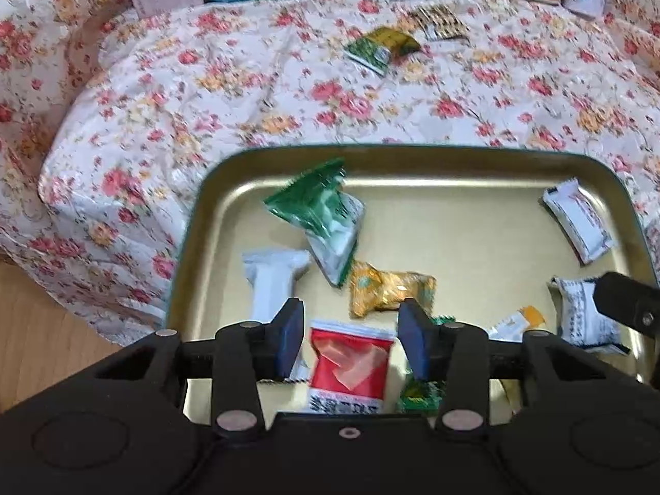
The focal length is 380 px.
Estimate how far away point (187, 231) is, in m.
0.220
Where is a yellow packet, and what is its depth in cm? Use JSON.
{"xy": [389, 288], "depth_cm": 22.3}
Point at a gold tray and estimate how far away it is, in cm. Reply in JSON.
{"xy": [450, 170], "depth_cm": 27.1}
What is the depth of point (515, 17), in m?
0.410
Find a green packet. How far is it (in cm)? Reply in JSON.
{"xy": [319, 204], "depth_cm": 23.9}
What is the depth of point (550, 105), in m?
0.321
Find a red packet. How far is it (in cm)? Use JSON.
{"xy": [350, 358], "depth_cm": 20.0}
